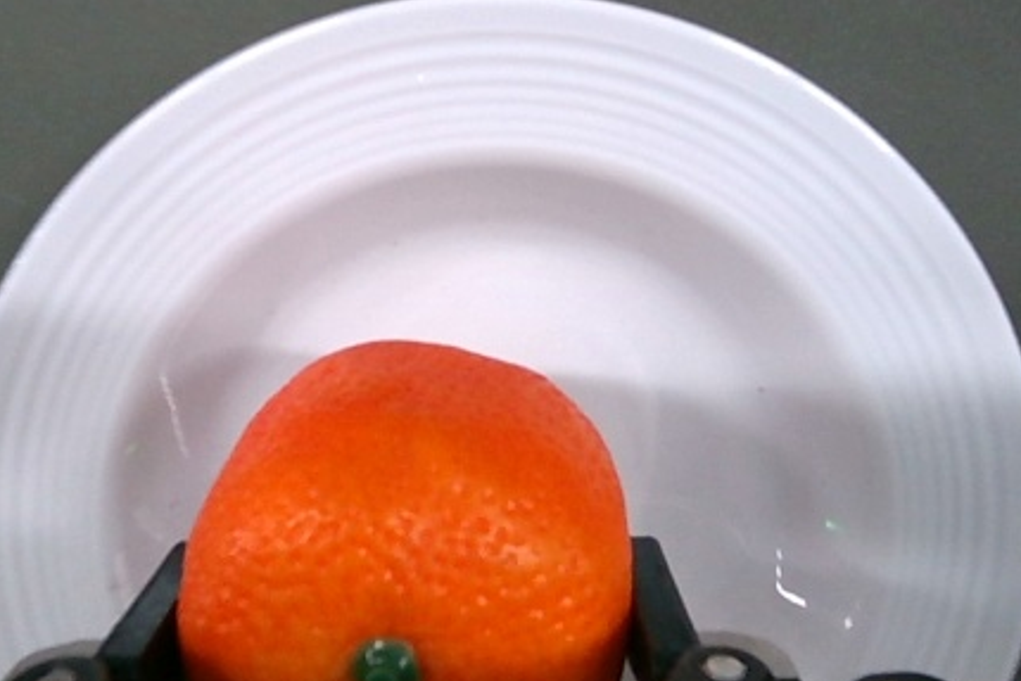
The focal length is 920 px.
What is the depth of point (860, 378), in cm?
19.3
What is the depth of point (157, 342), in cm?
19.2
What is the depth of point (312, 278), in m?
0.197
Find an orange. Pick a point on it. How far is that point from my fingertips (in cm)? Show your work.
Where the fingertips would meet: at (419, 618), depth ~ 16.4 cm
Orange: at (402, 582), depth ~ 11.7 cm
Ahead = object depth - fingertip depth = 11.7 - 16.4 = -4.7 cm
Right of the fingertips ~ 0.1 cm
Down from the fingertips ~ -2.3 cm
Straight-line distance = sqrt(ahead**2 + right**2 + down**2) = sqrt((-4.7)**2 + 0.1**2 + (-2.3)**2) = 5.2 cm
